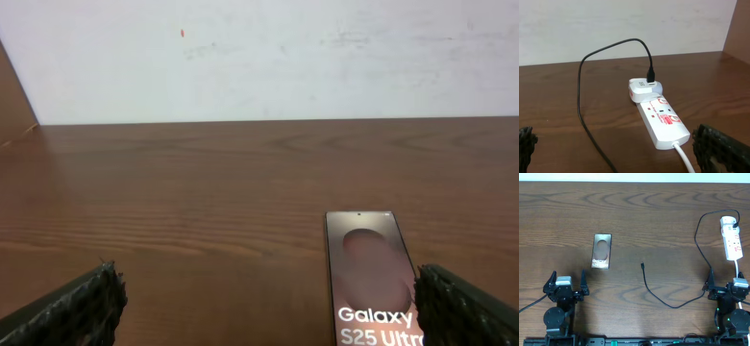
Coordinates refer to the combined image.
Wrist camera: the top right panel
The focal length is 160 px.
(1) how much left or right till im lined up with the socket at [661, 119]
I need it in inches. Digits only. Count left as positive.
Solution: -3.7
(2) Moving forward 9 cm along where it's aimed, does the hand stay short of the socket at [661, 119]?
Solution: yes
